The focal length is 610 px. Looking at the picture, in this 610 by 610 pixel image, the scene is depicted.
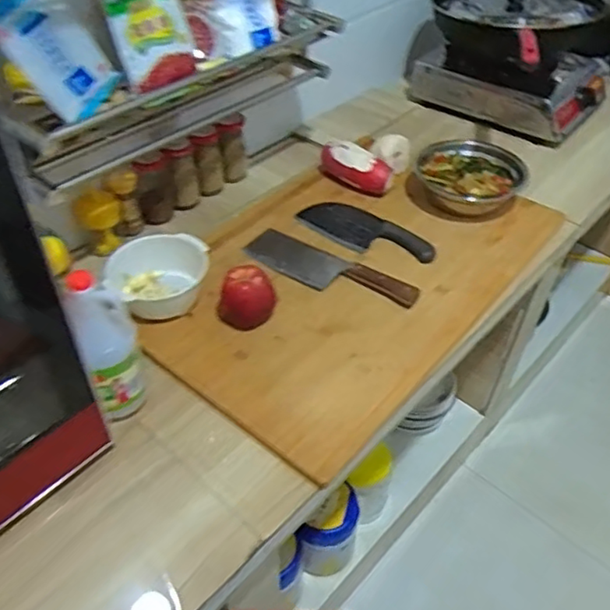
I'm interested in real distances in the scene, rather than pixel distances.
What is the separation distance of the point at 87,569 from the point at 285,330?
0.391 m

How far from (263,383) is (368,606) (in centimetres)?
65.3

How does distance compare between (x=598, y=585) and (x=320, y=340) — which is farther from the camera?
(x=598, y=585)

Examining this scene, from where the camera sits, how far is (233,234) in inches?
39.60

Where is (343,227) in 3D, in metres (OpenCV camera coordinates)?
(0.065, -0.130, 1.025)

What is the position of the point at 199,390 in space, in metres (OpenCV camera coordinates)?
(-0.139, 0.112, 0.793)

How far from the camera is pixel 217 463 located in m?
0.734

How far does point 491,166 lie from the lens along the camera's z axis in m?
1.071

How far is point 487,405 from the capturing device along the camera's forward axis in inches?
56.37

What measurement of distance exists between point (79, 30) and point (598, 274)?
1570 mm

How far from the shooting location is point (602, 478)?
1.542 meters

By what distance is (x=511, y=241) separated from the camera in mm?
1007

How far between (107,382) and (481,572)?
1.021 metres

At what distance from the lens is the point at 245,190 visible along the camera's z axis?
46.11 inches

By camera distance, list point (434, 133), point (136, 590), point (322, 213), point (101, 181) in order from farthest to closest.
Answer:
point (434, 133) > point (322, 213) > point (101, 181) > point (136, 590)

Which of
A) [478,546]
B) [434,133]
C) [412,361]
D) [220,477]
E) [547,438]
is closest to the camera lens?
[220,477]

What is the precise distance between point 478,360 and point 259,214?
25.40 inches

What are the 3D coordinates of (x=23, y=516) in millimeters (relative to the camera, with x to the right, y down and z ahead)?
(-316, 238, 676)

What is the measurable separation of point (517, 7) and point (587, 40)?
0.364 m

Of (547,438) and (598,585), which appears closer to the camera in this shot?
(598,585)

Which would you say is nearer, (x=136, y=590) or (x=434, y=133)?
(x=136, y=590)

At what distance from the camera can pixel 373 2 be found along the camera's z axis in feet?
5.064

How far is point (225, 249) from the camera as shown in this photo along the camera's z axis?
0.972 metres
